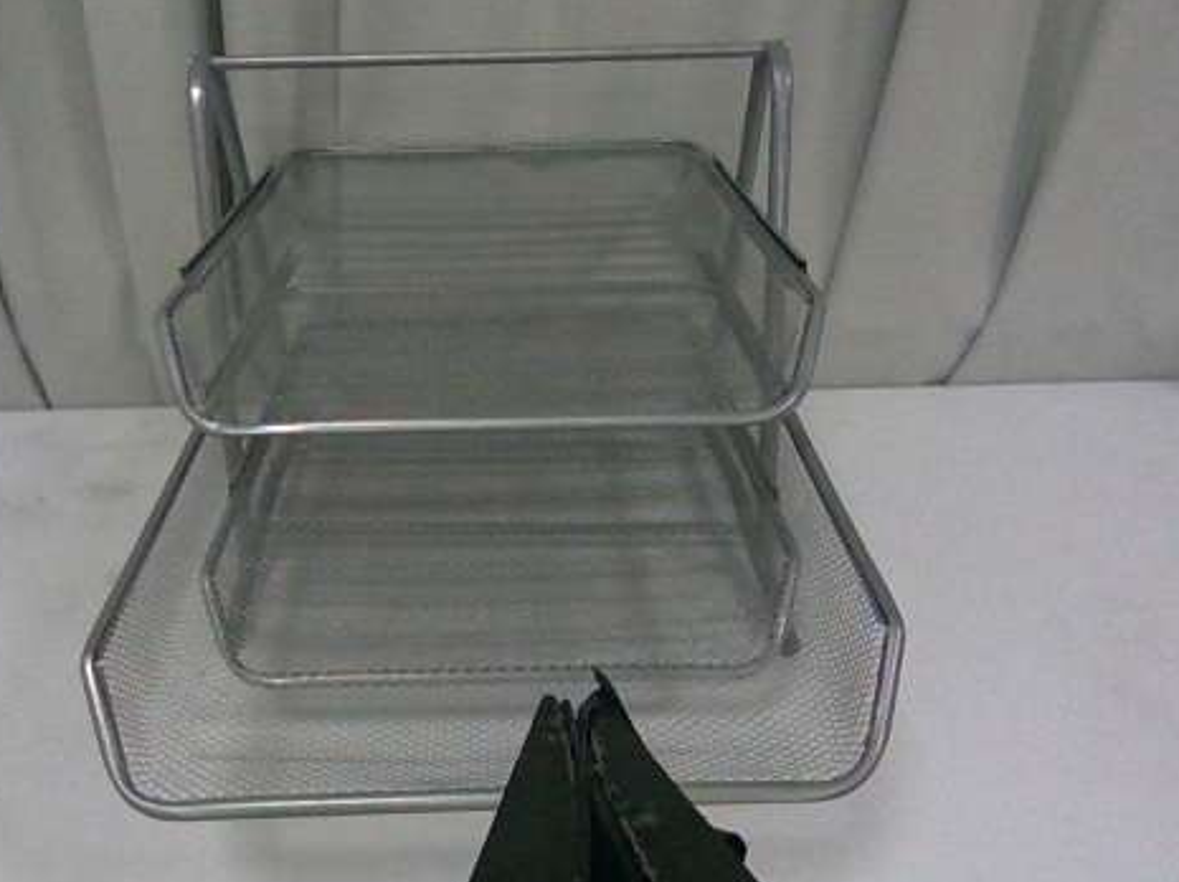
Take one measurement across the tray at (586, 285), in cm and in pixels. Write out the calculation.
Physical size ~ 24.7 cm
Opposite edges: (173, 294), (809, 281)
Size in pixels = sqrt((809 - 173)**2 + (294 - 281)**2) = 636 px
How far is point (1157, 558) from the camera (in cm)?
55.7
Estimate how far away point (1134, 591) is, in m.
0.534
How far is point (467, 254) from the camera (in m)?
0.679
